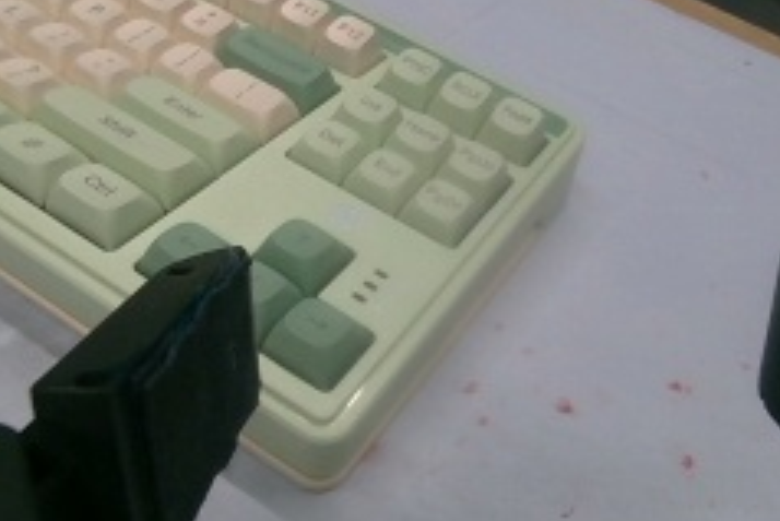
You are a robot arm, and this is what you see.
Looking at the picture, what's the actual width of the Ctrl key at (99, 204)?

0.023 m

Depth reading at the keyboard at (119, 103)?

0.203 m

